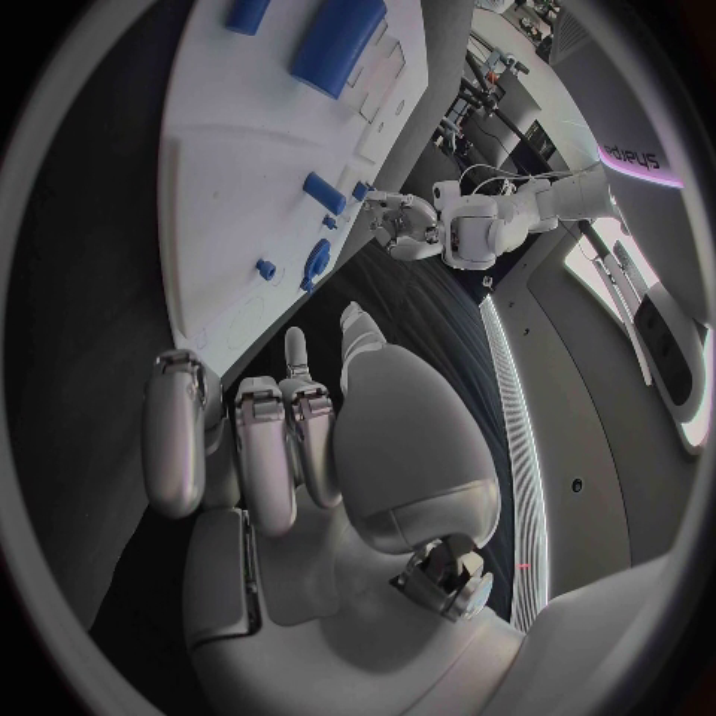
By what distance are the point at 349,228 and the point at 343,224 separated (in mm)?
58

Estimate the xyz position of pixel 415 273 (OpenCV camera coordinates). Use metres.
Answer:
(0.562, -0.606, 1.692)

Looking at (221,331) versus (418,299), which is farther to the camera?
(418,299)

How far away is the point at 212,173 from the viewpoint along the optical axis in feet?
0.22

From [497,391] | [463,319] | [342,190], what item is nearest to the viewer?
[342,190]

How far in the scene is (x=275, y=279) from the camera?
0.23 meters

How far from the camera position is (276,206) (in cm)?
13.1

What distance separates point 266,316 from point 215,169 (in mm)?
208

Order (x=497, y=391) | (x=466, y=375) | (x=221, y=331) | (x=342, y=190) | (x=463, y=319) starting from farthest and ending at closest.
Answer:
(x=463, y=319) → (x=497, y=391) → (x=466, y=375) → (x=342, y=190) → (x=221, y=331)

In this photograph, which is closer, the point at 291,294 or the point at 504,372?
the point at 291,294

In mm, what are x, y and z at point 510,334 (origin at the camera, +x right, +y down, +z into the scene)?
(1794, -210, 1858)

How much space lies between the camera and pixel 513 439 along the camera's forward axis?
1.17 m

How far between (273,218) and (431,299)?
1.67 m

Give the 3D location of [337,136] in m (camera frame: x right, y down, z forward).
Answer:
(-0.015, -0.175, 0.152)

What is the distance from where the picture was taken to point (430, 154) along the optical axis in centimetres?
101.9

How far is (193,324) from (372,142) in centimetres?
26.9

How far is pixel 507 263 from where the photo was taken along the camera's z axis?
7.785 ft

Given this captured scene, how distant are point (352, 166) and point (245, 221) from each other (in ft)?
0.60

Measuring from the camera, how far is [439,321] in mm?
1468

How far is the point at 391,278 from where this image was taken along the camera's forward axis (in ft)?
4.38

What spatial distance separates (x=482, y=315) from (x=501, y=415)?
160.2cm

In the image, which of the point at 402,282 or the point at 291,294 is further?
the point at 402,282

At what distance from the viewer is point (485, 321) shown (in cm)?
242.8
